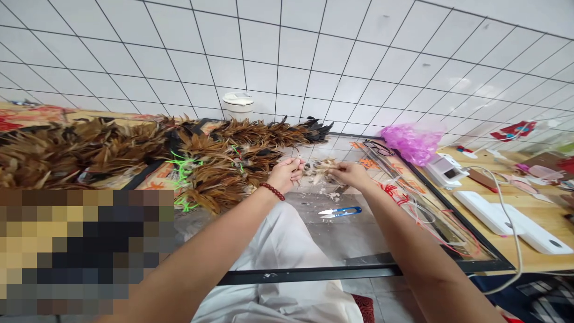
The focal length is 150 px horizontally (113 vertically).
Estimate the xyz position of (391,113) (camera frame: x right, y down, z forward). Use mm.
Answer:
(420, -258, 559)

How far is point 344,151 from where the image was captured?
2.503 ft

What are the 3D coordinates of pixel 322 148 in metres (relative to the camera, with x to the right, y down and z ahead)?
(0.192, -0.092, 0.772)

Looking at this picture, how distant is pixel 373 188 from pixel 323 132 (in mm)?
312

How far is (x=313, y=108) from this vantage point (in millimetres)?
558

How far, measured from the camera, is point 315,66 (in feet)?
1.44

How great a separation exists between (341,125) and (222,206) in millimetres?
582

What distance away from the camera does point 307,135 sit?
0.52m

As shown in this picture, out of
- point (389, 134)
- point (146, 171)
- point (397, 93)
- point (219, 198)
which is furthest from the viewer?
point (389, 134)

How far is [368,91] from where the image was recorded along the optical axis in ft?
1.61

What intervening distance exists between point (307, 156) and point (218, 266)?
704 millimetres

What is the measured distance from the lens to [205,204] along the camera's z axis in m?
0.27

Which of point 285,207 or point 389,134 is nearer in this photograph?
point 285,207

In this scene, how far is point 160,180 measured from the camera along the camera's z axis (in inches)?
14.74

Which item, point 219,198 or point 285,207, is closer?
point 219,198

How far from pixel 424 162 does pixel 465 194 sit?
168mm

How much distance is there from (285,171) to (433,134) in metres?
0.59

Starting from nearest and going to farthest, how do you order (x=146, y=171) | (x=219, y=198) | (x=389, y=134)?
(x=219, y=198)
(x=146, y=171)
(x=389, y=134)

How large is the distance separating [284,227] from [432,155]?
0.58 metres

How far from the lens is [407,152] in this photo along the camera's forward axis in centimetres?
52.0

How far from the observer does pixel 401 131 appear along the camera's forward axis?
593mm

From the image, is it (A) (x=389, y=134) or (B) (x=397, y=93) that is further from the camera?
(A) (x=389, y=134)

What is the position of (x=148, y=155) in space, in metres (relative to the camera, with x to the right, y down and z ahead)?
(-0.347, -0.019, 0.407)
